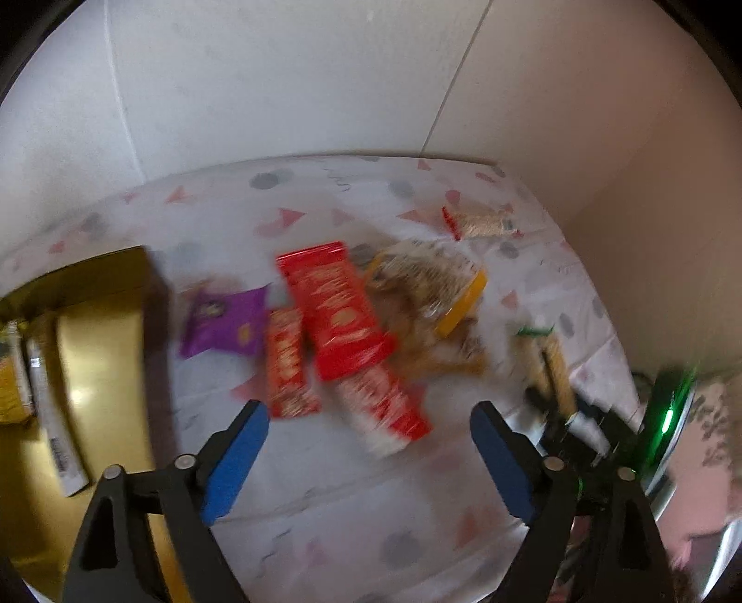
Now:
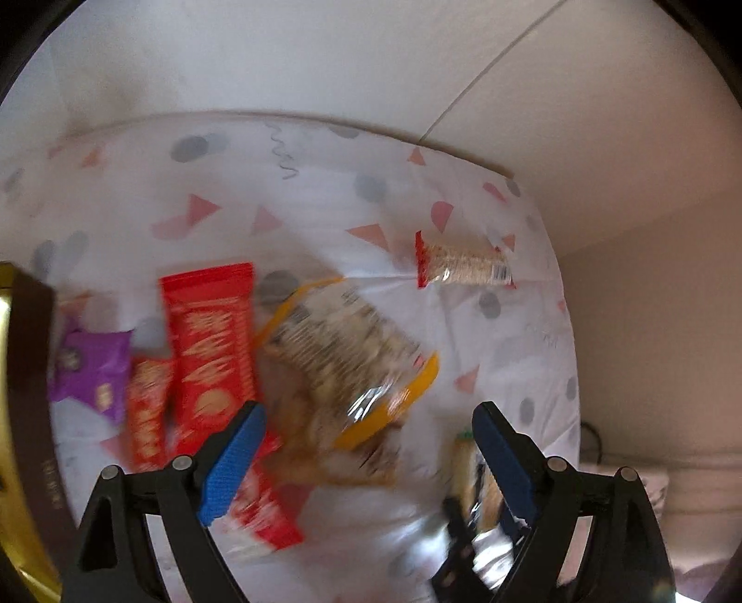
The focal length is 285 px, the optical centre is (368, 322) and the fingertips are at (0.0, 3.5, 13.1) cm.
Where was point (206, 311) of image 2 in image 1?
[320, 269]
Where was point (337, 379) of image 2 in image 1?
[427, 280]
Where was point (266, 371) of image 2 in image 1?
[373, 302]
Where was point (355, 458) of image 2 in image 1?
[453, 347]
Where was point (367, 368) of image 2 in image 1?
[443, 274]
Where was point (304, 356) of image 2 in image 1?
[401, 274]
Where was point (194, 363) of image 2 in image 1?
[322, 298]
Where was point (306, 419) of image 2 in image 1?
[410, 324]
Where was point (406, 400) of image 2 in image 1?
[471, 297]
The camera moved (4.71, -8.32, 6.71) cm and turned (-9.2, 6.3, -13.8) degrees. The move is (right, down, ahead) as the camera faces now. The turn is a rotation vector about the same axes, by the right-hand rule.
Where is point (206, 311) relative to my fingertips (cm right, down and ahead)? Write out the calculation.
Same point in image 1: (320, 269)
Lens distortion: significant, but it mostly cancels in the depth
Without the rotation = (320, 269) rotated by (9.2, -6.3, 13.8) degrees = (305, 204)
Disparity in y = 204 - 311 = -107 px
Pixels from centre = 204 - 322 = -118 px
Depth = (focal length * move down - pixels from centre * move ahead) / disparity = (285 * (-8.32) - (-118) * 6.71) / (-107) = (-2371.2 - (-791.78)) / (-107) = -1579.42 / (-107) = 14.8 cm
Right of the camera: about -9.5 cm
Down from the camera: about -0.6 cm
From the fingertips = (right, down, depth) - fingertips = (-9.5, -0.6, 14.8) - (0.0, 3.5, 13.1) = (-9.5, -4.1, 1.7) cm
Between the fingers? no
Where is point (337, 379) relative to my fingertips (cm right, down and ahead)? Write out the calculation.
Same point in image 1: (427, 280)
Lens distortion: small
Without the rotation = (427, 280) rotated by (9.2, -6.3, 13.8) degrees = (410, 245)
Disparity in y = 245 - 379 = -134 px
Pixels from centre = 245 - 322 = -77 px
Depth = (focal length * move down - pixels from centre * move ahead) / disparity = (285 * (-8.32) - (-77) * 6.71) / (-134) = (-2371.2 - (-516.67)) / (-134) = -1854.53 / (-134) = 13.8 cm
Right of the camera = (x - centre x) * depth / focal length = (337 - 368) * 13.8 / 285 = -1.5 cm
Down from the camera = (y - centre y) * depth / focal length = (379 - 322) * 13.8 / 285 = 2.8 cm
From the fingertips = (right, down, depth) - fingertips = (-1.5, 2.8, 13.8) - (0.0, 3.5, 13.1) = (-1.5, -0.7, 0.7) cm
Between the fingers? maybe
